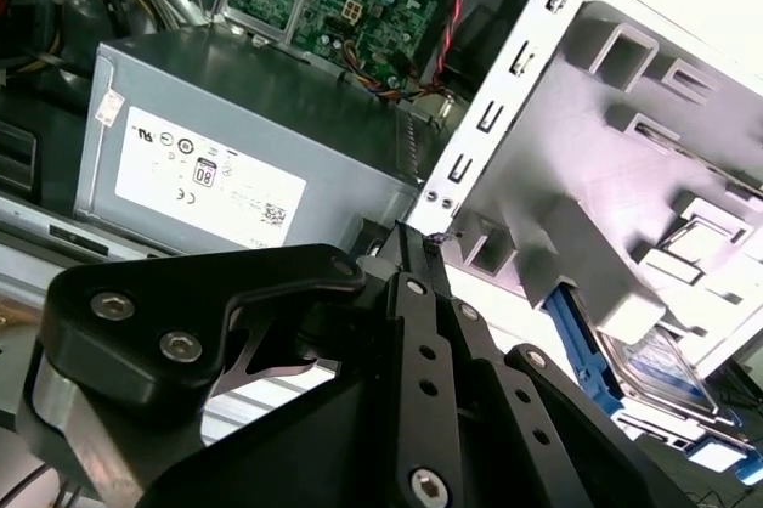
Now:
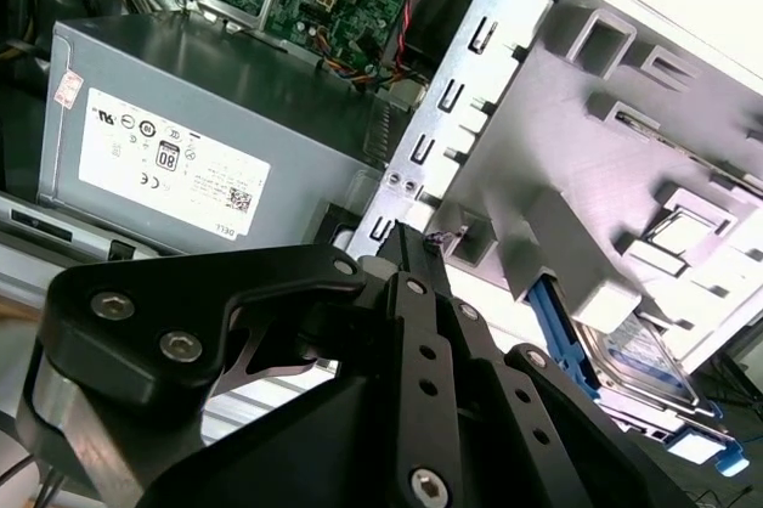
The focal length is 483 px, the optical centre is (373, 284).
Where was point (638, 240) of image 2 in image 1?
[654, 248]
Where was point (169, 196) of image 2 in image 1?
[205, 211]
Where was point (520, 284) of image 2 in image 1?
[537, 293]
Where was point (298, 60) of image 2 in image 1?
[320, 71]
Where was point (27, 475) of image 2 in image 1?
[46, 483]
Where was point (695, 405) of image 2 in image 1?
[715, 414]
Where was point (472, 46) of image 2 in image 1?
[512, 69]
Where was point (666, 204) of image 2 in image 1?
[683, 214]
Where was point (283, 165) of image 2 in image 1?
[318, 182]
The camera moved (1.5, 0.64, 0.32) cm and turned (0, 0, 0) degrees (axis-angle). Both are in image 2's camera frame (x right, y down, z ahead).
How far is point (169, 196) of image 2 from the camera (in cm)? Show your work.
In image 1: (205, 211)
Lens distortion: small
With the camera's turn undone = (205, 211) rotated by (0, 0, 0) degrees = (205, 211)
Parallax in x = 205 - 169 = 36 px
Pixels from centre = 205 - 373 = -168 px
Depth = (focal length · move right - pixels from centre · move ahead) / parallax = (483 · 1.5 - (-168) · 0.32) / 36 = (724.5 - (-53.76)) / 36 = 778.26 / 36 = 21.6 cm
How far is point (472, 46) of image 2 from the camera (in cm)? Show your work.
In image 1: (512, 69)
Lens distortion: small
With the camera's turn undone = (512, 69) rotated by (0, 0, 0) degrees = (512, 69)
Parallax in x = 512 - 472 = 40 px
Pixels from centre = 512 - 373 = 139 px
Depth = (focal length · move right - pixels from centre · move ahead) / parallax = (483 · 1.5 - 139 · 0.32) / 40 = (724.5 - 44.48) / 40 = 680.02 / 40 = 17.0 cm
